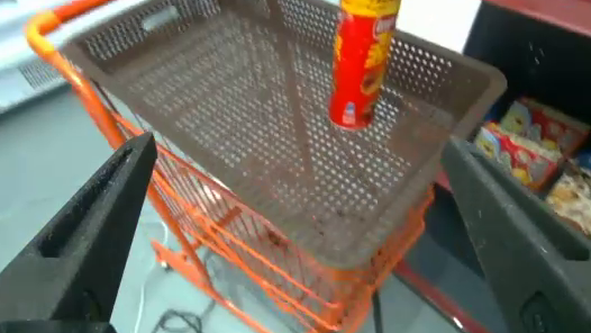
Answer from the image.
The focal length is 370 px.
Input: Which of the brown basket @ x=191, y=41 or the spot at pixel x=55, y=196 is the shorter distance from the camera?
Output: brown basket @ x=191, y=41
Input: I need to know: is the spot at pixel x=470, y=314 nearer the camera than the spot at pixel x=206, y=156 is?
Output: Nope
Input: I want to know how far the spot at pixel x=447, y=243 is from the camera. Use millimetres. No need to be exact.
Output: 1150
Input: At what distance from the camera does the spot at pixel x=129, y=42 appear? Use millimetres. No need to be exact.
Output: 599
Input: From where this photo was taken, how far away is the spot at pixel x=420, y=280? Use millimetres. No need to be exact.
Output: 1101
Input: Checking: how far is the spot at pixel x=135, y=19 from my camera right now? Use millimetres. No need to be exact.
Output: 594
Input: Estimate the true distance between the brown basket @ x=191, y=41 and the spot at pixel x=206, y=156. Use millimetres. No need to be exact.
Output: 301
